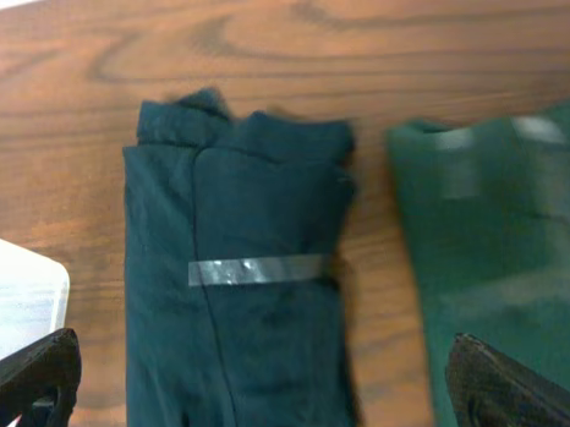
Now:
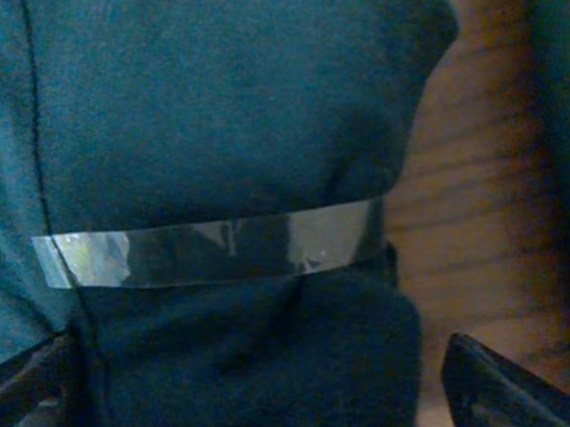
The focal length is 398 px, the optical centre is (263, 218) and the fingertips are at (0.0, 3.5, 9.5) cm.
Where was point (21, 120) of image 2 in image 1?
[189, 221]
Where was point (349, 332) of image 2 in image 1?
[312, 308]
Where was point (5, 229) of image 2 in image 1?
[178, 260]
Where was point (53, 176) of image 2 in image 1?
[199, 241]
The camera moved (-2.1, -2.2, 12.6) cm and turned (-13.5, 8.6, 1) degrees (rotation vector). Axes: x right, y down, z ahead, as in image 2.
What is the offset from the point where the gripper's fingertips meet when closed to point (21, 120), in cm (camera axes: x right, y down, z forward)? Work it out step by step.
Same point in image 1: (189, 221)
Lens distortion: small
Corrected for the turn = (189, 221) rotated by (13.5, -8.6, -1) degrees = (121, 126)
Disparity in x = 121 − 21 = 100 px
Pixels from centre = 121 − 263 = -142 px
Depth = (focal length × move right − pixels from centre × move ahead) / disparity = (398 × (-2.1) − (-142) × 12.6) / 100 = (-835.8 − (-1789.2)) / 100 = 953.4 / 100 = 9.5 cm
Right of the camera = (x − centre x) × depth / focal length = (21 − 263) × 9.5 / 398 = -5.8 cm
Down from the camera = (y − centre y) × depth / focal length = (120 − 218) × 9.5 / 398 = -2.3 cm
Offset = (right, down, depth) − fingertips = (-5.8, -2.3, 9.5) − (0.0, 3.5, 9.5) = (-5.8, -5.8, 0.0) cm
Would the fingertips close on that exact spot? no
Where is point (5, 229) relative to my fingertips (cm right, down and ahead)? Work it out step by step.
Same point in image 1: (178, 260)
Lens distortion: small
Corrected for the turn = (178, 260) rotated by (13.5, -8.6, -1) degrees = (112, 167)
Disparity in x = 112 − 5 = 107 px
Pixels from centre = 112 − 263 = -151 px
Depth = (focal length × move right − pixels from centre × move ahead) / disparity = (398 × (-2.1) − (-151) × 12.6) / 107 = (-835.8 − (-1902.6)) / 107 = 1066.8 / 107 = 10.0 cm
Right of the camera = (x − centre x) × depth / focal length = (5 − 263) × 10.0 / 398 = -6.5 cm
Down from the camera = (y − centre y) × depth / focal length = (229 − 218) × 10.0 / 398 = 0.3 cm
Offset = (right, down, depth) − fingertips = (-6.5, 0.3, 10.0) − (0.0, 3.5, 9.5) = (-6.5, -3.2, 0.5) cm
Would the fingertips close on that exact spot? no
